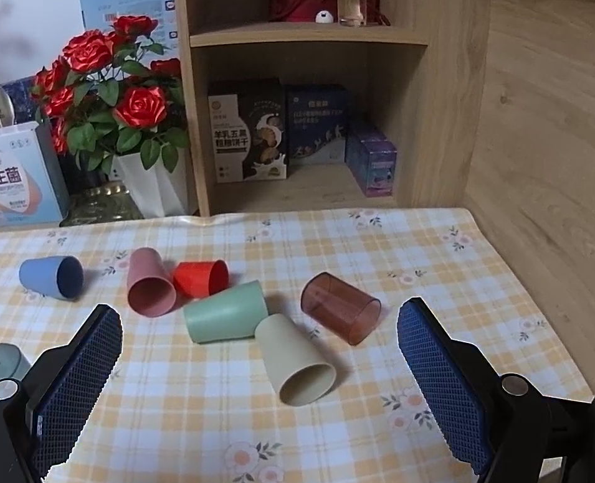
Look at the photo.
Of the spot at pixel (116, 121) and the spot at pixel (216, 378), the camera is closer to the spot at pixel (216, 378).
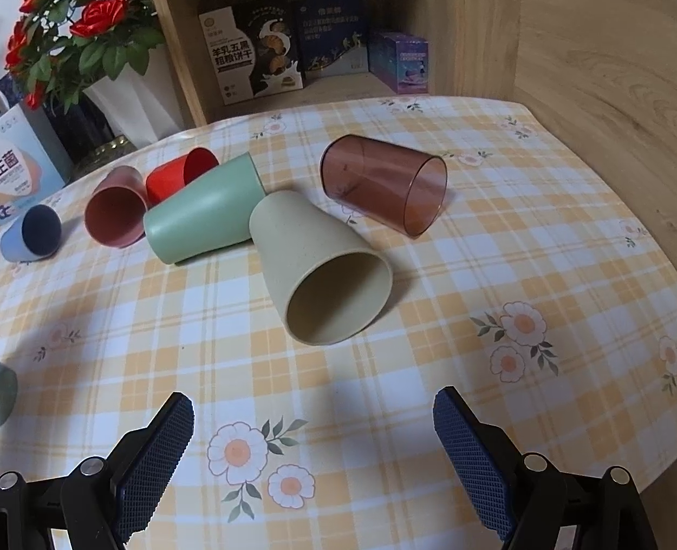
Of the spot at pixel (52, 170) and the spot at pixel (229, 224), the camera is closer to the spot at pixel (229, 224).
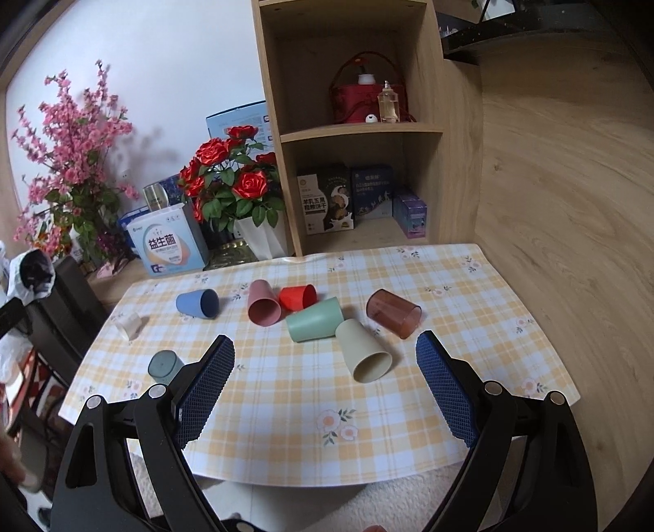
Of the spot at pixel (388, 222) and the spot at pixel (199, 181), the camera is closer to the spot at pixel (199, 181).
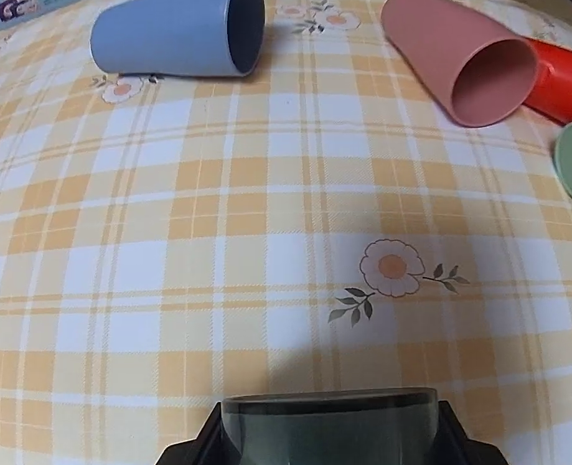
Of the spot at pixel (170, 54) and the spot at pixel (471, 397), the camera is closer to the spot at pixel (471, 397).
